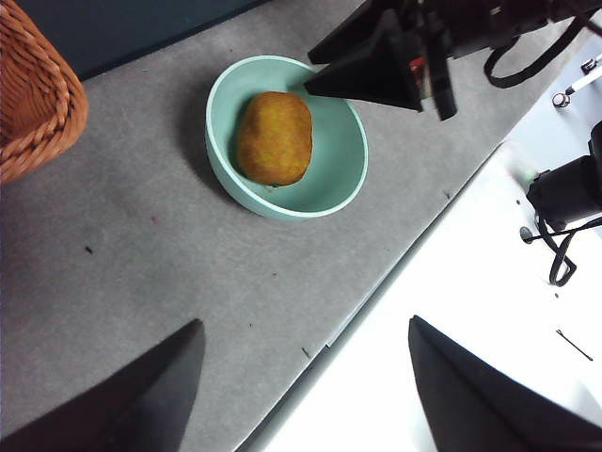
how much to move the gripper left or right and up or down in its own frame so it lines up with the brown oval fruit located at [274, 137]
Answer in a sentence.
It's 2.5 cm to the left and 2.5 cm up in the gripper's frame.

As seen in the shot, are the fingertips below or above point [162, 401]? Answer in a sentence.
In the shot, the fingertips are above point [162, 401].

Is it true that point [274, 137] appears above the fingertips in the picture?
Yes.

